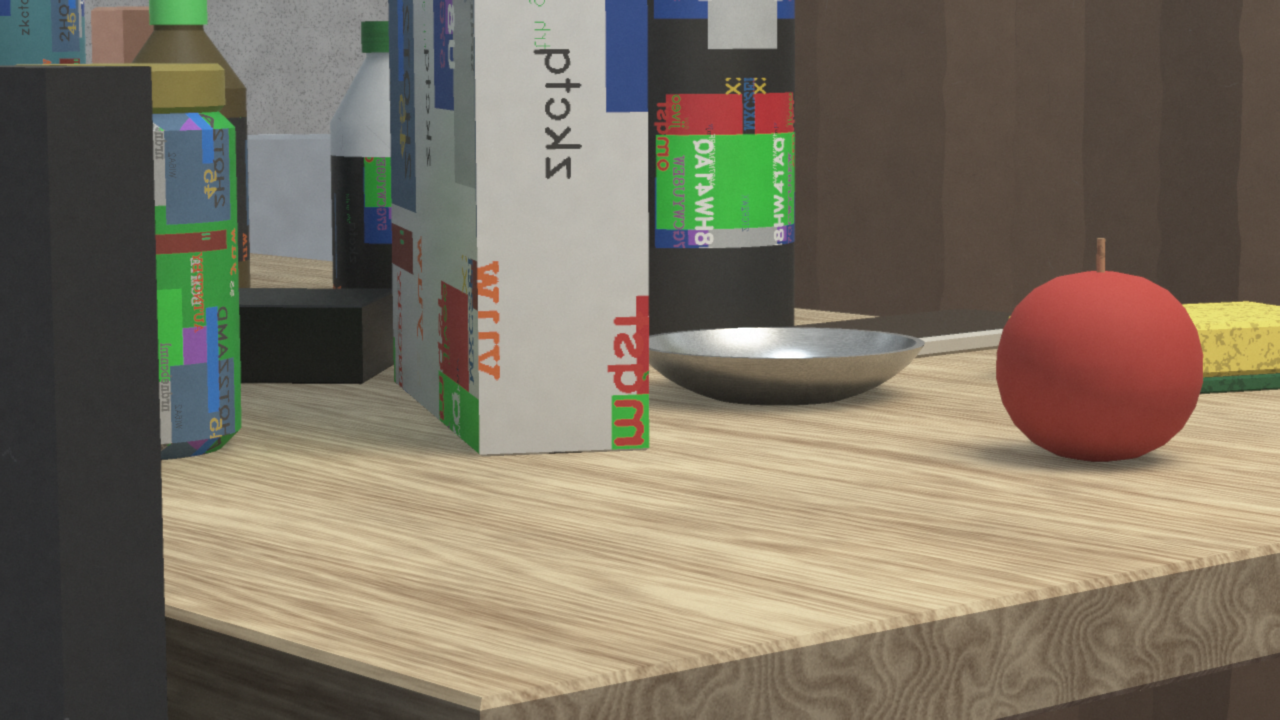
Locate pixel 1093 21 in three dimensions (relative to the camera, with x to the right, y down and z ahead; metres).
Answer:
(0.428, -0.320, 2.614)

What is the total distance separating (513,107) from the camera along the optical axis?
850 millimetres

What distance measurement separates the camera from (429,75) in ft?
3.074

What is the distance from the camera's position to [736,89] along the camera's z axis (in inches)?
46.54

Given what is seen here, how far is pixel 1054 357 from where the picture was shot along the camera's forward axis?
0.818 m

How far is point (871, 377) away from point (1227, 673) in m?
1.674

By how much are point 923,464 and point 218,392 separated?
220 millimetres

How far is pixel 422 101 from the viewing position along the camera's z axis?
95.4 centimetres

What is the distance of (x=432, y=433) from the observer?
91.3cm

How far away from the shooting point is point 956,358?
1.120 metres

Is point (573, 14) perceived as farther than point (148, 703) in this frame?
Yes

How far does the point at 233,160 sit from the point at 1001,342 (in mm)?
246

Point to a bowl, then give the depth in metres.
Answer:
[781,373], 0.952 metres

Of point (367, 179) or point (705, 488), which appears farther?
point (367, 179)

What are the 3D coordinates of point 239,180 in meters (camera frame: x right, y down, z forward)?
(-0.209, -0.094, 1.443)

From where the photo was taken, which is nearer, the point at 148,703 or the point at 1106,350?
the point at 148,703

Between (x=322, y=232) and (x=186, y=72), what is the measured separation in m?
2.329

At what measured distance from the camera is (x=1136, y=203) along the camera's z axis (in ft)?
8.500
